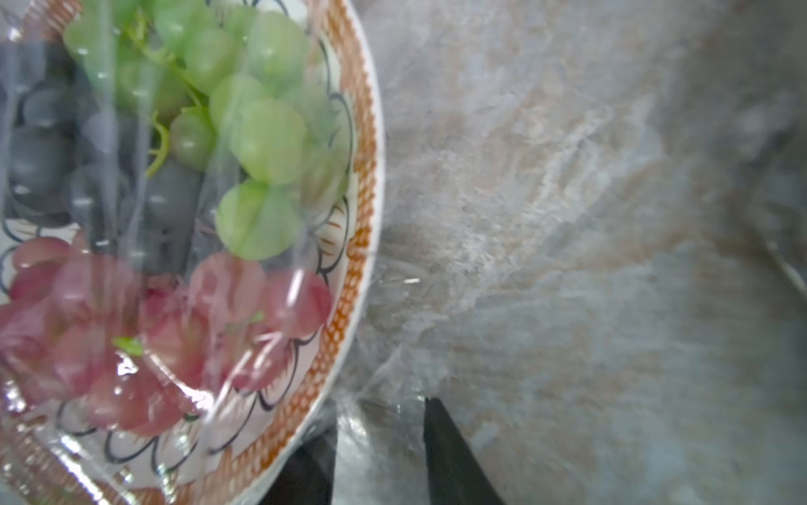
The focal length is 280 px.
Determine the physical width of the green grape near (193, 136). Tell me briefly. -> 17 millimetres wide.
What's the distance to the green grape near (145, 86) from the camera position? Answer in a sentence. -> I'd say 99 millimetres.
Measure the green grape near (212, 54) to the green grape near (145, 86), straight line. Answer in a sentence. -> It's about 29 millimetres.
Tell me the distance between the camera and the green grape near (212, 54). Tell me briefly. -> Estimated at 93 millimetres.
